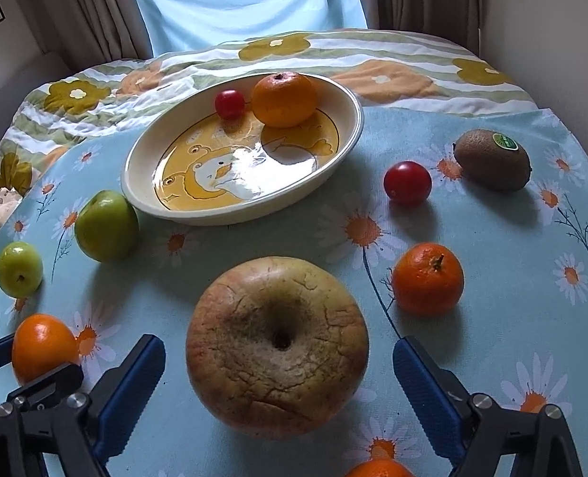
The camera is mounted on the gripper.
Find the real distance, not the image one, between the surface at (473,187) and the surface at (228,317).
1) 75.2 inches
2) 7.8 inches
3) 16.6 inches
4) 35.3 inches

2

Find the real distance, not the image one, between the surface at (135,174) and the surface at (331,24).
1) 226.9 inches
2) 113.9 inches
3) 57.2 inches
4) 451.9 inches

3

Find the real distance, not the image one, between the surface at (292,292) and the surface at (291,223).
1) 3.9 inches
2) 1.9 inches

1

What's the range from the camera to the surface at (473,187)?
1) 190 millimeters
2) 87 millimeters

1

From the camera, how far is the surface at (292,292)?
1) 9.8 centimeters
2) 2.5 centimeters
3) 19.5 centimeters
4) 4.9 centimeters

1

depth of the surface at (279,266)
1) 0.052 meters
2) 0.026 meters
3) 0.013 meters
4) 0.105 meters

4

